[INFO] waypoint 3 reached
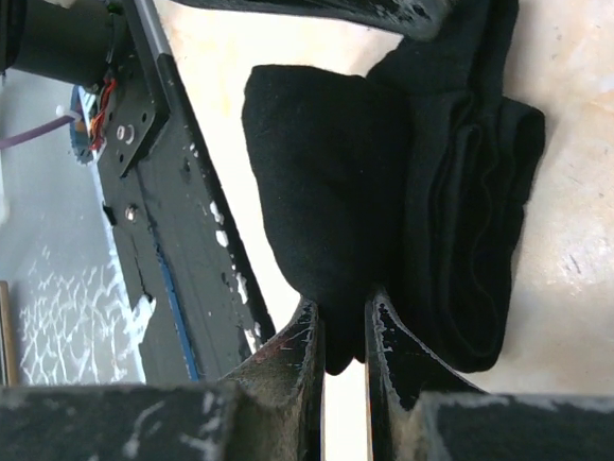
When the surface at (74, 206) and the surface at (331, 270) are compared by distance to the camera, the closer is the surface at (331, 270).
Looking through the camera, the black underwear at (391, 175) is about 14.0 centimeters away.
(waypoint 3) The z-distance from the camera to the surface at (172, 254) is 29.3 centimeters.
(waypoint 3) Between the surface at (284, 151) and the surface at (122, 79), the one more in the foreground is the surface at (284, 151).
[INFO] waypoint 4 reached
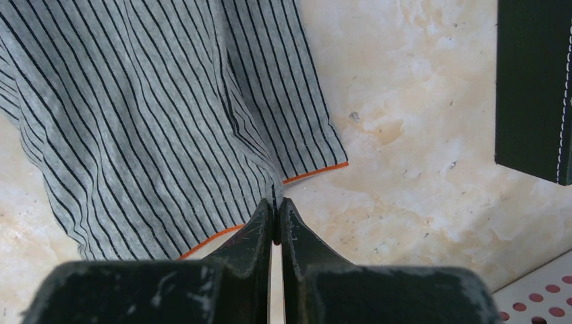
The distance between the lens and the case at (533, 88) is 17.0 centimeters.
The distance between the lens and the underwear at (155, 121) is 16.5 centimeters.
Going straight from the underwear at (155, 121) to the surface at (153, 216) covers 5.7 centimeters.
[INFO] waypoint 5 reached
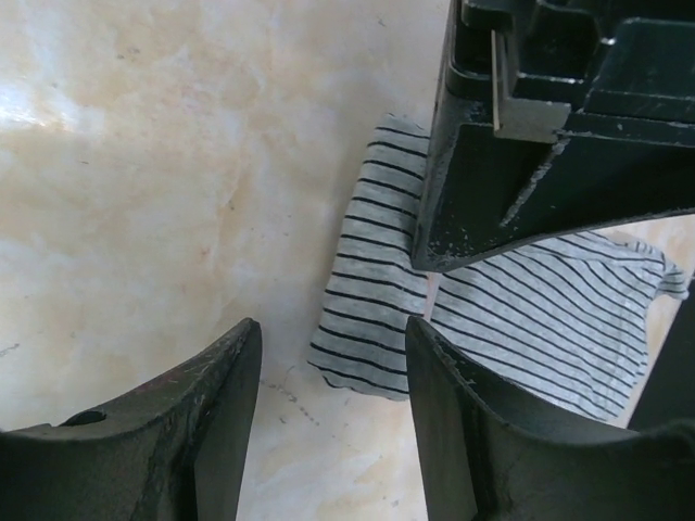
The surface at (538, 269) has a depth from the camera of 20.3 centimeters.
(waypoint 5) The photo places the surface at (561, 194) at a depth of 11.7 centimeters.
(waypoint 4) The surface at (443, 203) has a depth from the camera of 21.5 centimeters.
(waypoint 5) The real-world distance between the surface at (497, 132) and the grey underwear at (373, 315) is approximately 10.1 centimeters.
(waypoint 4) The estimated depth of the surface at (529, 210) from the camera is 23.0 centimeters.
